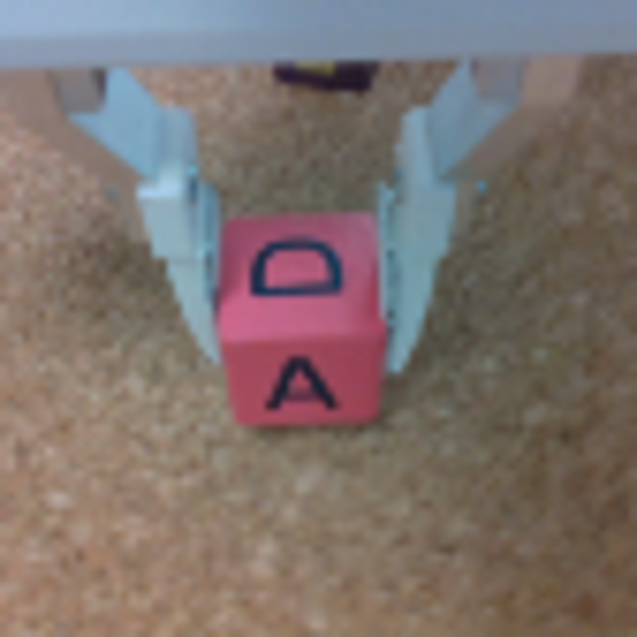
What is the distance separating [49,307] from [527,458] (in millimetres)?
144

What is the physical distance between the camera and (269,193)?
0.255 metres

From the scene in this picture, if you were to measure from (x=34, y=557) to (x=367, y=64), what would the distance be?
0.593ft

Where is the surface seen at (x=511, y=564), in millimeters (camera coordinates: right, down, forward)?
(42, 55, 181)

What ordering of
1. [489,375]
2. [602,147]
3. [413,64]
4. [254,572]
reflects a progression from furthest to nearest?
1. [413,64]
2. [602,147]
3. [489,375]
4. [254,572]

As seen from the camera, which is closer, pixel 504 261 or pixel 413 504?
pixel 413 504

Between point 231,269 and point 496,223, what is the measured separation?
89mm

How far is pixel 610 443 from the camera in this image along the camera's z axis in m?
0.193

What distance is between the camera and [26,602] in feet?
0.625

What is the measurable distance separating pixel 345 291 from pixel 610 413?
0.241ft

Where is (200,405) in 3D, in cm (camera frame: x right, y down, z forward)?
(-3.4, 2.3, 21.4)

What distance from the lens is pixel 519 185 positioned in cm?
24.3

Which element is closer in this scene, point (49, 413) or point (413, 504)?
point (413, 504)

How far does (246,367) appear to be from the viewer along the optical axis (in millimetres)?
190

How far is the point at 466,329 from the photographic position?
21.7 cm

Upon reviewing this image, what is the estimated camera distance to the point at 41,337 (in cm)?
23.4

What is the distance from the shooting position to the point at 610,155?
9.65 inches

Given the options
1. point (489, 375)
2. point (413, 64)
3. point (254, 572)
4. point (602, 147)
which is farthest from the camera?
point (413, 64)

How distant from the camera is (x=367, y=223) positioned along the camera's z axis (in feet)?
0.629

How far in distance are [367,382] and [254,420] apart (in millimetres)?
31

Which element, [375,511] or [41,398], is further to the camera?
[41,398]

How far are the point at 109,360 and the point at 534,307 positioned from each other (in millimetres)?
119

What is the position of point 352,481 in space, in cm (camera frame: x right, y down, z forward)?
(0.7, 4.0, 19.7)
